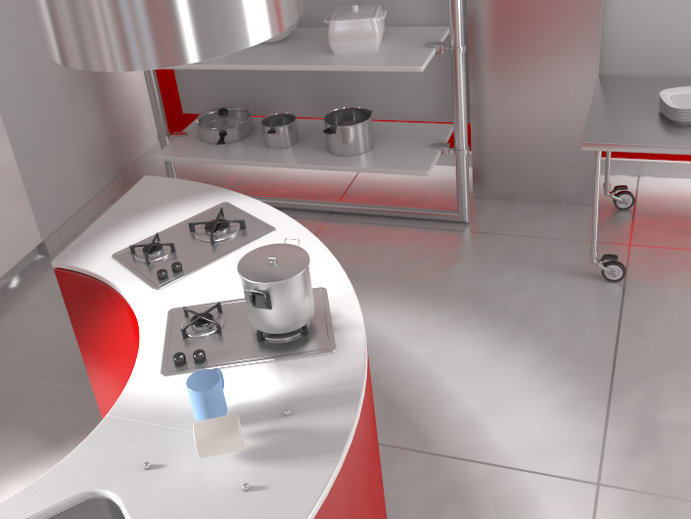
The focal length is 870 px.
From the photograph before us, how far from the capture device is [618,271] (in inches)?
151

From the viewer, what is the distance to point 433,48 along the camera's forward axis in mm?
3928

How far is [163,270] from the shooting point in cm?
258

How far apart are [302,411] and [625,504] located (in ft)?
4.39

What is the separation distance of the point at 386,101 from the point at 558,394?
75.1 inches

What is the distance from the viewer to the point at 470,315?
376cm

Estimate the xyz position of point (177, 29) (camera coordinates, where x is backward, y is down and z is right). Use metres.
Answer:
(-1.84, -0.49, -0.36)

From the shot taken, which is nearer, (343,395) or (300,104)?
(343,395)

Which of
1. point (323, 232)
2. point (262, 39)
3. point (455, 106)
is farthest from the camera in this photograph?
point (323, 232)

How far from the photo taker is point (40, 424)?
3.43m

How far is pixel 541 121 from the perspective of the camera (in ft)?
14.0

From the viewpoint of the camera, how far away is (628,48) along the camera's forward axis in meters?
4.01

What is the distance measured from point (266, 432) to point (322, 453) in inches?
6.0

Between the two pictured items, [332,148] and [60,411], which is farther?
[332,148]

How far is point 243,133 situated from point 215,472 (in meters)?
2.89

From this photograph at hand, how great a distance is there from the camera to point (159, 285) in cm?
256

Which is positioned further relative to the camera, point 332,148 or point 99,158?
point 99,158

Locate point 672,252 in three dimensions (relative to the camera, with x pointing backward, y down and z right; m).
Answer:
(-4.01, -0.04, 1.47)

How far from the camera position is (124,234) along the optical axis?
2.85 metres

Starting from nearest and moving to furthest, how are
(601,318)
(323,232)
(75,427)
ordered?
(75,427) → (601,318) → (323,232)

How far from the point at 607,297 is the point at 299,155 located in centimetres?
160

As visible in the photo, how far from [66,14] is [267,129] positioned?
2522 mm

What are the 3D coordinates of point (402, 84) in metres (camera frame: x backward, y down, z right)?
(-4.46, -0.90, 0.29)
